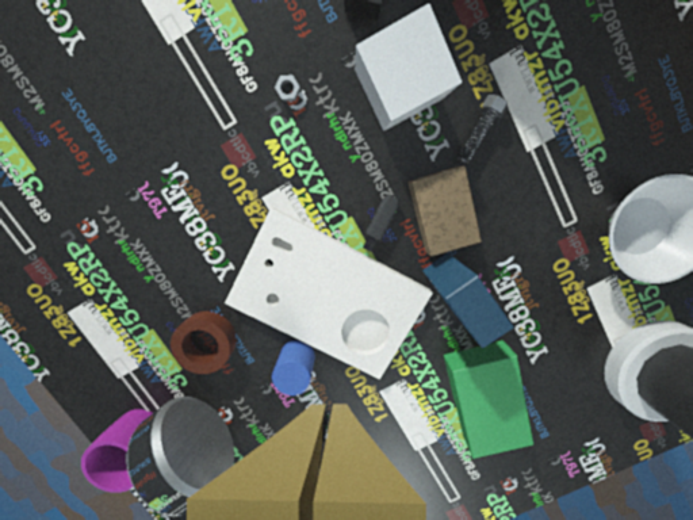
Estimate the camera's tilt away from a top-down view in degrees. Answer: 13
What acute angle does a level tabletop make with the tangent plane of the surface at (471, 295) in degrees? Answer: 0
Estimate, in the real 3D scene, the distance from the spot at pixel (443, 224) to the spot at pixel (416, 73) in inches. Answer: 4
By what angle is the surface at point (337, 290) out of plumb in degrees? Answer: 90
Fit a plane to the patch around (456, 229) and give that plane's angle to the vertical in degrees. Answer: 90
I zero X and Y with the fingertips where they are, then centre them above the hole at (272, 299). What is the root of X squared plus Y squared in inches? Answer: 2
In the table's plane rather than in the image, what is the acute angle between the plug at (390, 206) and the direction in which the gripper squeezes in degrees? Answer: 64
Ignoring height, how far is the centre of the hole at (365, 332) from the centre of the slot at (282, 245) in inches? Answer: 4
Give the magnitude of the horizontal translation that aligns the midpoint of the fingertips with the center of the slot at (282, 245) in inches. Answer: 3
